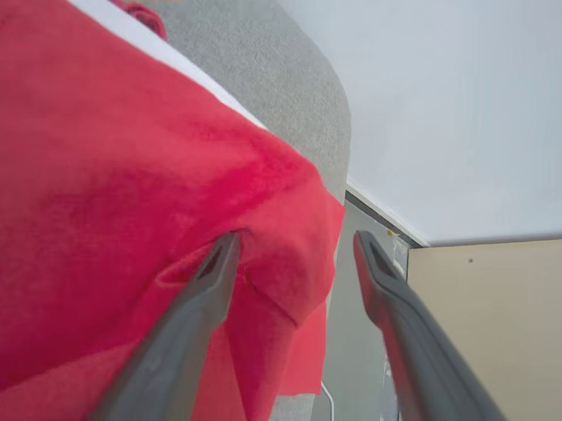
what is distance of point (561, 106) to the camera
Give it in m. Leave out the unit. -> 0.381
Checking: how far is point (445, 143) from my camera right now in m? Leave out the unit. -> 0.507
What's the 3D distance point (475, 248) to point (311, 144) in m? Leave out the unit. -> 0.768
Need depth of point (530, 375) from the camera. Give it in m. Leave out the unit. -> 0.559
